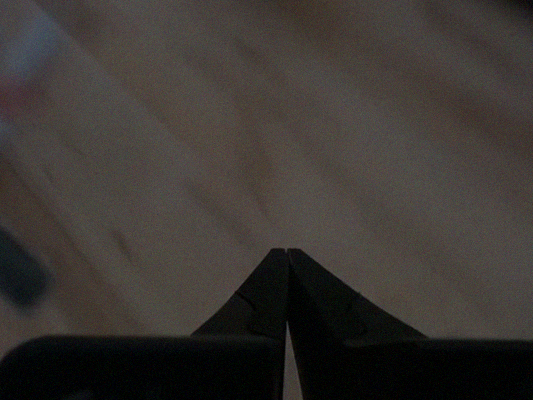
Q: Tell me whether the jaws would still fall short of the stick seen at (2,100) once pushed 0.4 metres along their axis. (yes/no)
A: No.
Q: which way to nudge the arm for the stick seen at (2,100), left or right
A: left
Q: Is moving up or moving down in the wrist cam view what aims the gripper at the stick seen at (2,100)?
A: up
